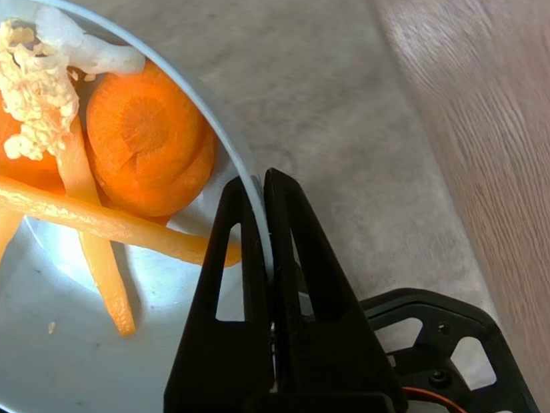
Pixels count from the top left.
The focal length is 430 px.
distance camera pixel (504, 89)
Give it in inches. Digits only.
28.0
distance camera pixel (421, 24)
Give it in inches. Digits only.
26.6
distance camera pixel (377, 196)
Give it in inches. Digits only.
30.5
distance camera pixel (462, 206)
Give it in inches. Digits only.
30.8
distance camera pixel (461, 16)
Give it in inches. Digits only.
26.5
